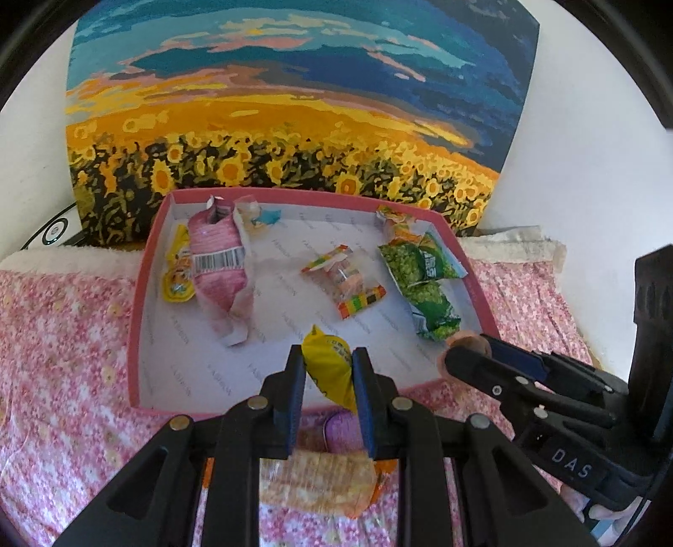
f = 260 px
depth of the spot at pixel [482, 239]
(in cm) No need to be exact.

33 centimeters

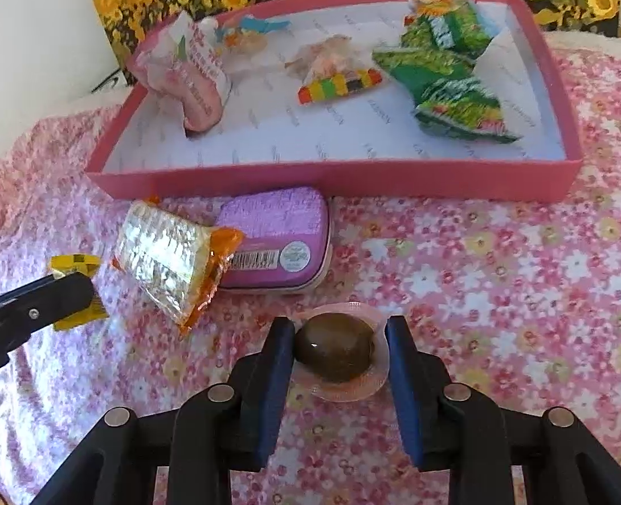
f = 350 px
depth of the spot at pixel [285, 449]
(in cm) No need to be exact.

12 centimeters

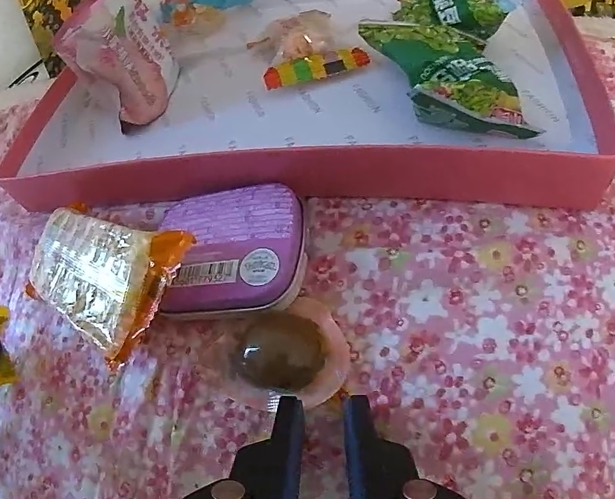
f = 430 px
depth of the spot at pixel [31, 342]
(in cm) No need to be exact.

16 centimeters

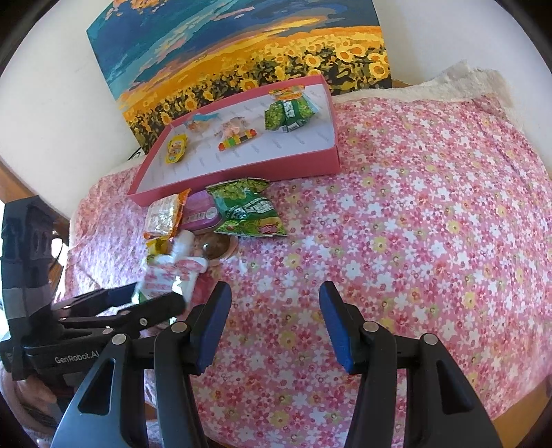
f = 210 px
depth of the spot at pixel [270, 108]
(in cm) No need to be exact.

22 centimeters

